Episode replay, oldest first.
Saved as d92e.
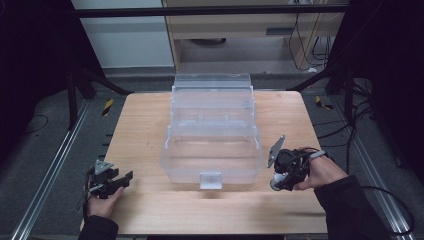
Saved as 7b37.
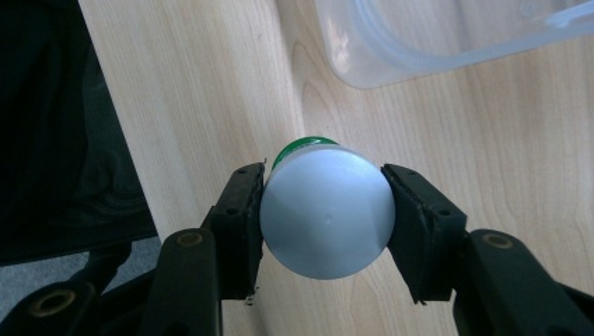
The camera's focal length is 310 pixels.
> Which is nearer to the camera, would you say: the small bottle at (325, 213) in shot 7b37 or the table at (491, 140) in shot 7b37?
The small bottle.
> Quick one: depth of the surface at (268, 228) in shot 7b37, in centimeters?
It's about 8.8cm away.
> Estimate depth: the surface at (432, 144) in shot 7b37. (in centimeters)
The surface at (432, 144) in shot 7b37 sits about 22.3cm away.
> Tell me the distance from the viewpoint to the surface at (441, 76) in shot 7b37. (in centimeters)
21.8cm or so.
